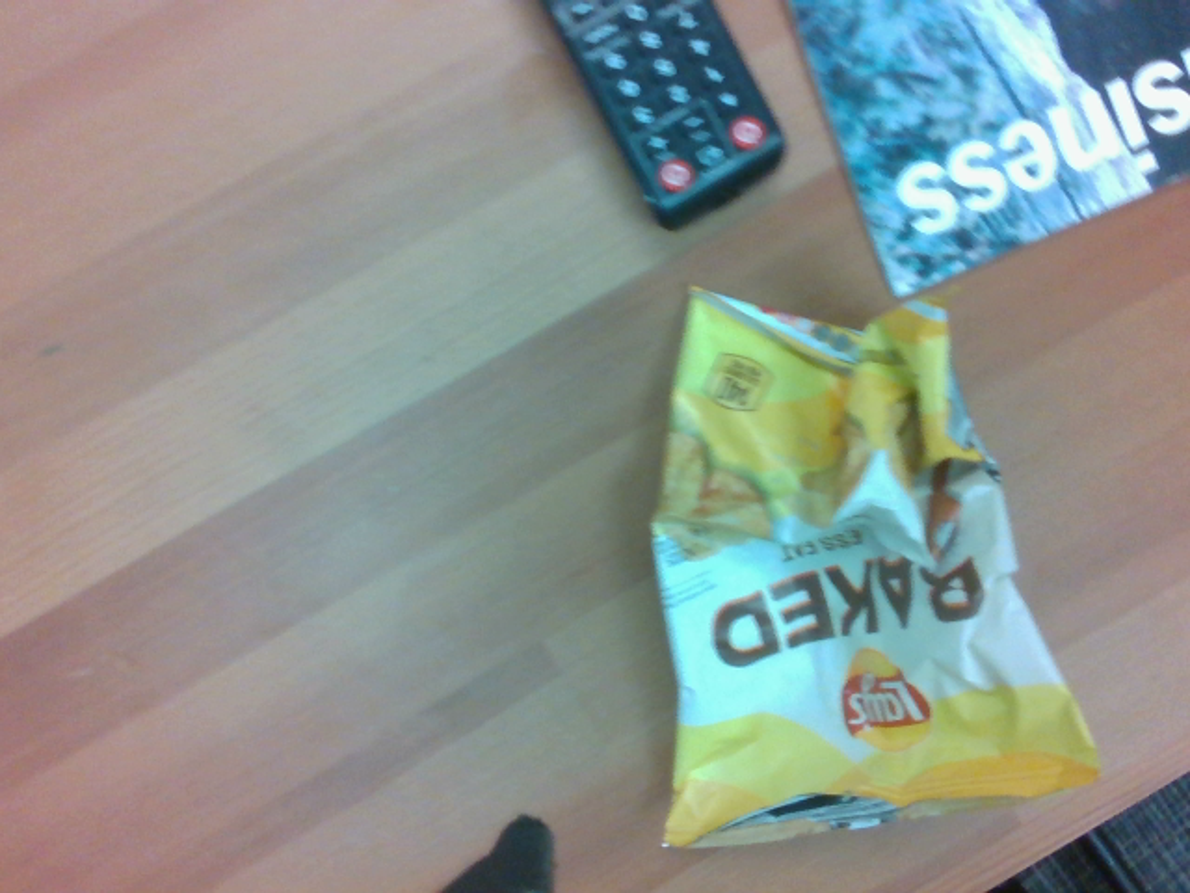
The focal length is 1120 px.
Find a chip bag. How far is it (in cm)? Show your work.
Position in the image: (869, 679)
Endpoints: (860, 334), (882, 821)
Apparent size = √((882 - 860)² + (821 - 334)²) = 487 px
Actual size ≈ 13.7 cm
Depth = focal length · actual size / apparent size = 1120 · 13.7 / 487 = 31.5 cm
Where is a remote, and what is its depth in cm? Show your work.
Position in the image: (672, 84)
Endpoints: (604, 117), (734, 48)
Apparent size = √((734 - 604)² + (117 - 48)²) = 147 px
Actual size ≈ 4.3 cm
Depth = focal length · actual size / apparent size = 1120 · 4.3 / 147 = 32.8 cm
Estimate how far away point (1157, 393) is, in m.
0.35
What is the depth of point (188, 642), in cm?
34.3
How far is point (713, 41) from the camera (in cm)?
33.2
